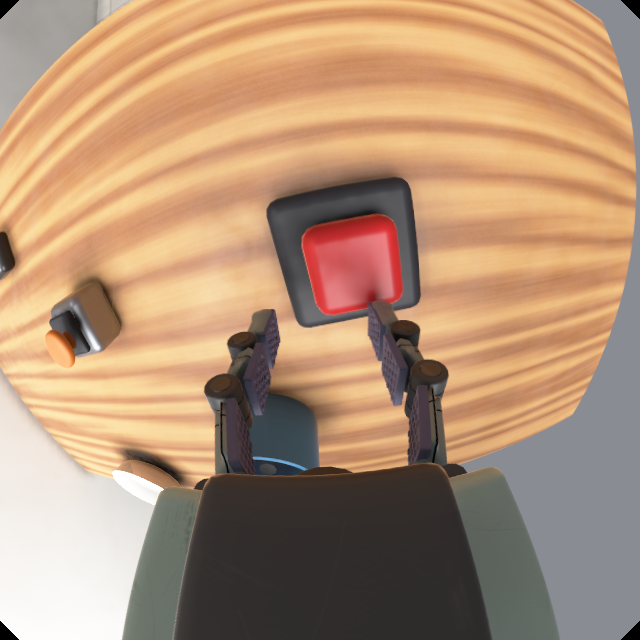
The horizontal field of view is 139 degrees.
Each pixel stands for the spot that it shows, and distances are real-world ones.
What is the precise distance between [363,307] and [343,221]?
5.4cm

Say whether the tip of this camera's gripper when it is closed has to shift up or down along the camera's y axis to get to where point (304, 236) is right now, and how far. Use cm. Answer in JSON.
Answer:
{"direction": "up", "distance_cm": 5.7}

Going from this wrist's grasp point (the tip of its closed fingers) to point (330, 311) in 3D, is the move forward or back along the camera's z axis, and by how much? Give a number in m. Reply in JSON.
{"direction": "forward", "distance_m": 0.024}

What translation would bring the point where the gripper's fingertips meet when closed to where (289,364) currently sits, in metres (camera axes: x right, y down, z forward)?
(-0.030, 0.032, 0.103)

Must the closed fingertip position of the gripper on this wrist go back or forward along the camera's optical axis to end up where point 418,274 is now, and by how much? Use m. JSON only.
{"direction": "forward", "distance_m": 0.042}

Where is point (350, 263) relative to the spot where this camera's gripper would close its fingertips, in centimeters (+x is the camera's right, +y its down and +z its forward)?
(1.5, -4.1, 0.8)

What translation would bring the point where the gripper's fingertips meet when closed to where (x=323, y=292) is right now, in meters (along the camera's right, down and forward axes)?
(0.000, -0.026, 0.017)

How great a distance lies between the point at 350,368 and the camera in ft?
0.809

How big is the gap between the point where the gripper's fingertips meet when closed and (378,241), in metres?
0.062

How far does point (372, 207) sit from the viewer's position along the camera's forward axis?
0.156 m

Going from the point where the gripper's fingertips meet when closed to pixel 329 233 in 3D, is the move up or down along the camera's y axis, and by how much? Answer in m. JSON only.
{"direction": "up", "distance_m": 0.057}

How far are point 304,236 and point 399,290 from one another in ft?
0.217

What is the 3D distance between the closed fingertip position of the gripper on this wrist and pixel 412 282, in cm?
8.5

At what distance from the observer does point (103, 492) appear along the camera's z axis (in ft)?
1.515

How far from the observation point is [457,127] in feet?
0.466

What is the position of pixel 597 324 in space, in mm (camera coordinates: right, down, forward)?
(403, 7, 232)

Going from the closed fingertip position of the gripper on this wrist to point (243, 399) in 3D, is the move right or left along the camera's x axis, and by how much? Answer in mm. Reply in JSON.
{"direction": "left", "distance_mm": 32}

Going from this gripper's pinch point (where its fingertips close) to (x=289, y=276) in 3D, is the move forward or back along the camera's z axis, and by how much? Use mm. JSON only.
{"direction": "forward", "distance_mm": 39}

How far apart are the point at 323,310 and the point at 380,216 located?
0.067 meters

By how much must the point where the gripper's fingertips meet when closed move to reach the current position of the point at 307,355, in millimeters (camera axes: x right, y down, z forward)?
(-13, 23, 98)
